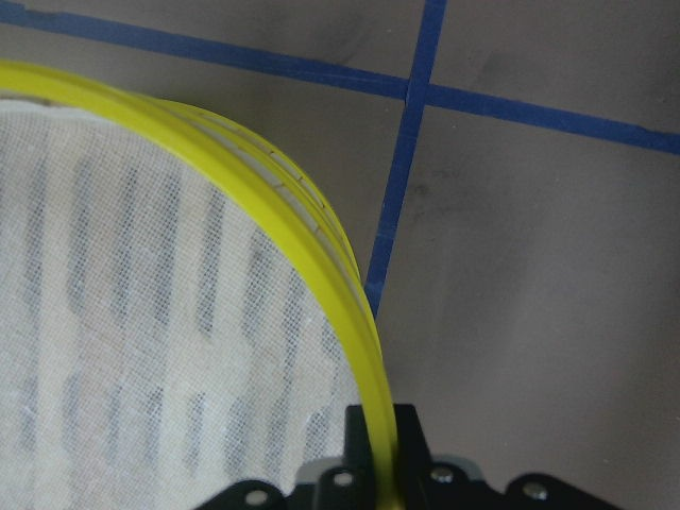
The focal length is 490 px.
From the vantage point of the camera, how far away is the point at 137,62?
23.5 centimetres

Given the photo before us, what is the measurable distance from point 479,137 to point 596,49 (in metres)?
0.069

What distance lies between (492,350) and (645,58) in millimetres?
169

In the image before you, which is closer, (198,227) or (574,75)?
(198,227)

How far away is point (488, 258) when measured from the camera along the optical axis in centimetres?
26.6

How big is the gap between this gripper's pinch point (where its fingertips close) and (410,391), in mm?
132

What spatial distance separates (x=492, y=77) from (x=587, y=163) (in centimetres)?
6.7

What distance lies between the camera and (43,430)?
0.177 meters

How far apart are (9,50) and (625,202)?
31.7 centimetres

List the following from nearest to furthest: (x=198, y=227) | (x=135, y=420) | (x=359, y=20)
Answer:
(x=198, y=227) → (x=135, y=420) → (x=359, y=20)

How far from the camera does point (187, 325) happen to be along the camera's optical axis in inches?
6.58

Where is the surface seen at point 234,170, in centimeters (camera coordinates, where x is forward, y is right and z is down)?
(11.6, -2.6, -1.9)

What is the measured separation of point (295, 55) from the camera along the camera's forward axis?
0.236 m

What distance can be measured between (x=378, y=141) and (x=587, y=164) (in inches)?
4.26

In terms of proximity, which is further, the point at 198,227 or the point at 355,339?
the point at 198,227

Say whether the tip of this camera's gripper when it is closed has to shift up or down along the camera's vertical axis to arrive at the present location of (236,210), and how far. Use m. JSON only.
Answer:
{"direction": "up", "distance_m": 0.073}

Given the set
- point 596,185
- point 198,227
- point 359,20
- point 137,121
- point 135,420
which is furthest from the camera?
point 596,185

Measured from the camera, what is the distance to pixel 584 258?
0.267 m

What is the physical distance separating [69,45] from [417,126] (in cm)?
17.1

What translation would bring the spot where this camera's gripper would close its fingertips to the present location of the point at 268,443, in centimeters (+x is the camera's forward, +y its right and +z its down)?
(1.6, -3.9, 0.9)

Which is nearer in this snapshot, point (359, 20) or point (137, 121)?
point (137, 121)

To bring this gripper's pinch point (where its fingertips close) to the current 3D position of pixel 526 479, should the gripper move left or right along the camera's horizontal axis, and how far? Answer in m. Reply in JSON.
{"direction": "right", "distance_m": 0.029}

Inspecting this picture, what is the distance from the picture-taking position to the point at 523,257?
0.266 metres

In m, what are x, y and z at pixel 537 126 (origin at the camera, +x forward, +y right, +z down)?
(0.247, 0.096, -0.063)

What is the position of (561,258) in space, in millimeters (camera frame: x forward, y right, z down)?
(266, 117, 4)

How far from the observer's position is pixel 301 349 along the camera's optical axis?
0.543 ft

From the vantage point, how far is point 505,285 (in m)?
0.270
